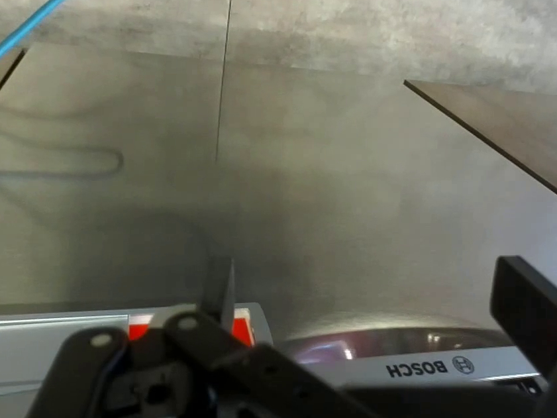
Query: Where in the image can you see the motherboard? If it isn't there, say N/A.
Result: N/A
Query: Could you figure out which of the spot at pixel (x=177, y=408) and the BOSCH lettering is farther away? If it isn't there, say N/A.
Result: the BOSCH lettering
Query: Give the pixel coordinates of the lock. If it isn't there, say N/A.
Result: N/A
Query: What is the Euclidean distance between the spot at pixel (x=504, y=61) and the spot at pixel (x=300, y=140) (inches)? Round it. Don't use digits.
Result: twenty-seven inches
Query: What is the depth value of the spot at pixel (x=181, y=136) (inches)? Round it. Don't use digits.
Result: nineteen inches
